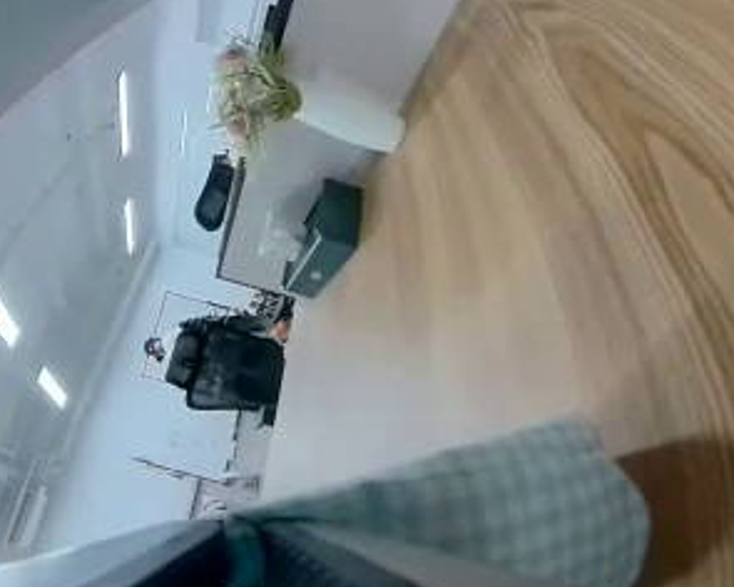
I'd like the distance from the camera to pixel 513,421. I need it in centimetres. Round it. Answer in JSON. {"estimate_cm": 24}
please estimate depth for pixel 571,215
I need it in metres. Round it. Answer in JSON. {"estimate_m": 0.26}
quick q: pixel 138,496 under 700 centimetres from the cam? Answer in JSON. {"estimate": true}
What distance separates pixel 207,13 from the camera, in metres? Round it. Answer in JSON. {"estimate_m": 3.61}
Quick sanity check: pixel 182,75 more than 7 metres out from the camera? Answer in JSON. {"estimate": false}
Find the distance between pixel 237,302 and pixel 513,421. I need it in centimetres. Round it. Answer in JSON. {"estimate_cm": 476}
